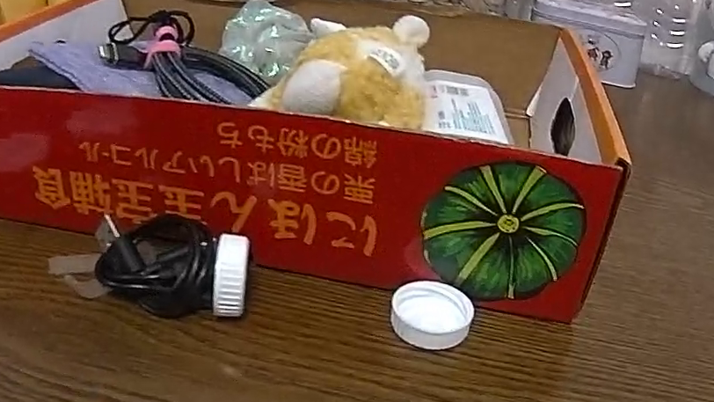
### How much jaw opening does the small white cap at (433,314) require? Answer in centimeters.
3.0 cm.

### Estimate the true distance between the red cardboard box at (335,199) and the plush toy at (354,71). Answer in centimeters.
4.8 cm.

